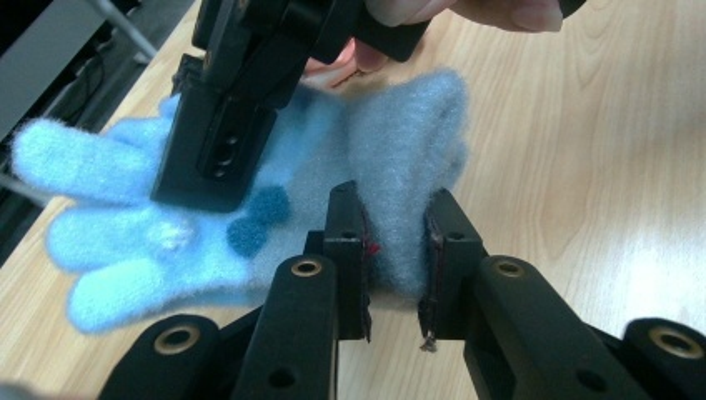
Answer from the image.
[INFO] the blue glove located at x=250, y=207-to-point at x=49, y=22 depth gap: 44.3in
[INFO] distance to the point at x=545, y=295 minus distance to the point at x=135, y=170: -2.1in
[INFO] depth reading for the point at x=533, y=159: 9.1in
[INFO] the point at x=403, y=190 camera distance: 3.3in
